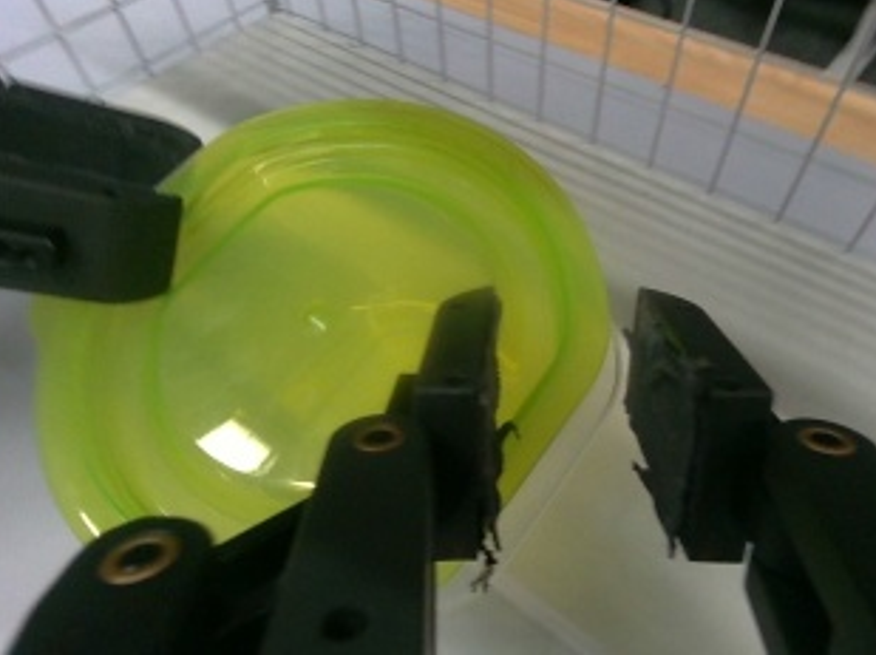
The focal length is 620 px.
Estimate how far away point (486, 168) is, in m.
0.137
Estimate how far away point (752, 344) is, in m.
0.187
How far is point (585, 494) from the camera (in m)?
0.160
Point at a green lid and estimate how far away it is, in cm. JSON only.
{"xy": [369, 208], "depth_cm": 14.1}
